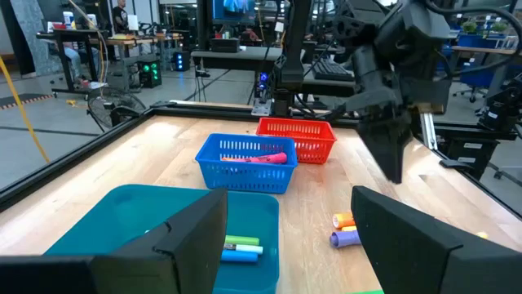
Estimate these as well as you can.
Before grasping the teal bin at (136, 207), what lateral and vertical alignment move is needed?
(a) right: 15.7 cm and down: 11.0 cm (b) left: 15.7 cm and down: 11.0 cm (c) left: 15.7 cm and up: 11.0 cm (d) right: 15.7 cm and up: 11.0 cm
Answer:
b
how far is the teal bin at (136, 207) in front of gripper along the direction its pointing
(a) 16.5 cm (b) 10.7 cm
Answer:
a
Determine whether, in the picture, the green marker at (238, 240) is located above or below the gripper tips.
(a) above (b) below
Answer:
b
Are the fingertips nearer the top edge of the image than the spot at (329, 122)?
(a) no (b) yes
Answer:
a
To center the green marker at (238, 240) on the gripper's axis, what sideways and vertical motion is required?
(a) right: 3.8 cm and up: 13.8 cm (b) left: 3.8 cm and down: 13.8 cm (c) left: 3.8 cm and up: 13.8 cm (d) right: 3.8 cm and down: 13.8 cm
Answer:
b
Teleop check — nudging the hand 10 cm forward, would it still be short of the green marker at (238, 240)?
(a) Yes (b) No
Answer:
a
